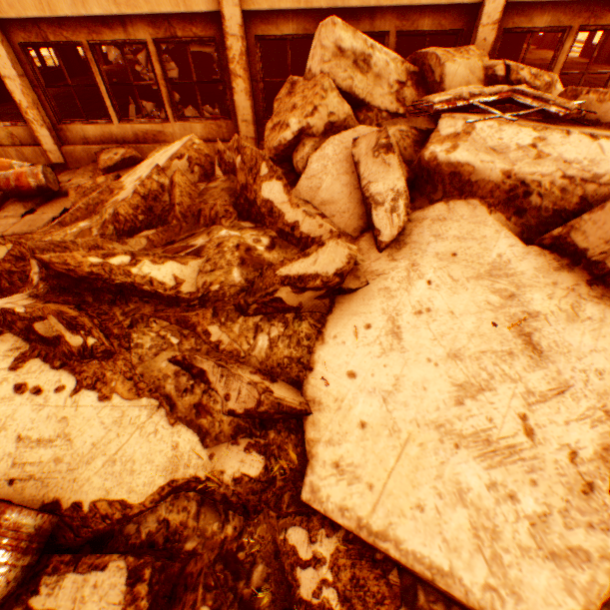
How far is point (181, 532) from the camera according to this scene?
280 cm

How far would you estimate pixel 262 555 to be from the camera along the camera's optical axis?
2.80 meters

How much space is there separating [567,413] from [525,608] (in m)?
1.40

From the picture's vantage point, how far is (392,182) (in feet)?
13.4

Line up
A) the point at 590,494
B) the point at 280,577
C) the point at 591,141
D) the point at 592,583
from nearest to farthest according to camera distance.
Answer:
the point at 592,583 < the point at 590,494 < the point at 280,577 < the point at 591,141

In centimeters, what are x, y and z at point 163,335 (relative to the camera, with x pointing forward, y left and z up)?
(336, 149, -33)

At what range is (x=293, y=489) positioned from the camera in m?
2.98

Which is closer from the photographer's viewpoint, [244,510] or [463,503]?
[463,503]

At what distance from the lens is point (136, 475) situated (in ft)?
9.26

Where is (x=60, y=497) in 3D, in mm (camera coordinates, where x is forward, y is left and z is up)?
(2583, 1987, -1565)

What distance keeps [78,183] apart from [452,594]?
9413 mm

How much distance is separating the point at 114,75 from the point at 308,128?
16.0 metres

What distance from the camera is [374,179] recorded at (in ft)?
14.0

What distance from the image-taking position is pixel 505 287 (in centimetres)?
336

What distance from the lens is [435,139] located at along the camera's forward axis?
4.41 metres

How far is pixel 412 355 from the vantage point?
316 centimetres

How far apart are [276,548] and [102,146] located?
947cm

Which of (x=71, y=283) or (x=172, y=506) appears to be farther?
(x=71, y=283)

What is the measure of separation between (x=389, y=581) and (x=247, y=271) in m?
3.12

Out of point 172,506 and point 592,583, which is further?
point 172,506

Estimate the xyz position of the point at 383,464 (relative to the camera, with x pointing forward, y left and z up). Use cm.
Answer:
(267, -66, -134)

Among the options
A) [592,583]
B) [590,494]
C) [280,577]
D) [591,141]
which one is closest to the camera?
[592,583]

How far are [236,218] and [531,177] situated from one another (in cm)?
366
